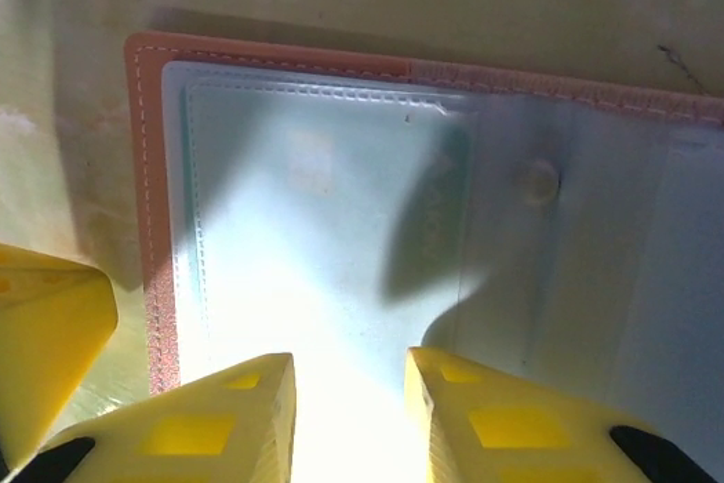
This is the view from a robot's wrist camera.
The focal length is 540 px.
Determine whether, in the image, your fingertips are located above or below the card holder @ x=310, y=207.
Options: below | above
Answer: below
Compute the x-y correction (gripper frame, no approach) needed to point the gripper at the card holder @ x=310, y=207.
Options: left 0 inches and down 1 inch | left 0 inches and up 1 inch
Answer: left 0 inches and up 1 inch
